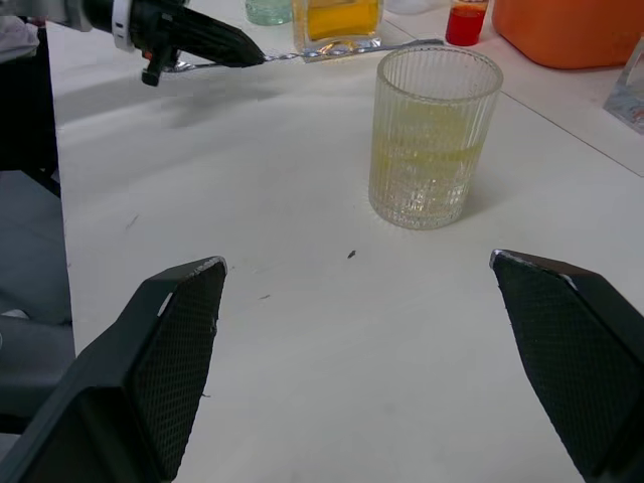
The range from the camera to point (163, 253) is 25.1cm.
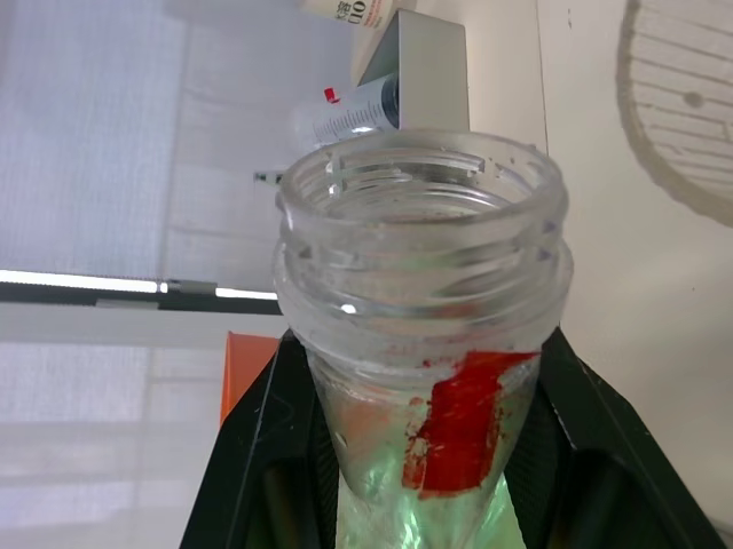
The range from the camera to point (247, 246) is 72.5cm.
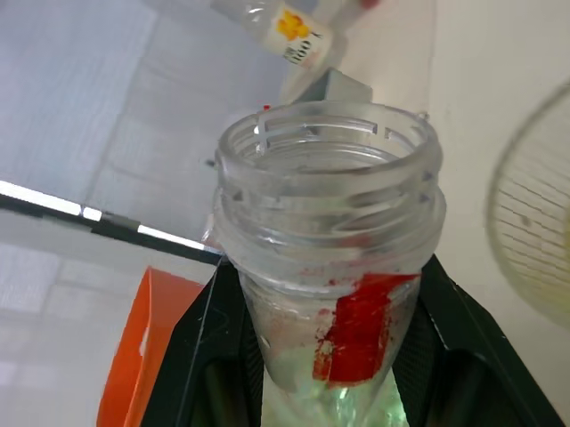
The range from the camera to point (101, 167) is 68.1cm.
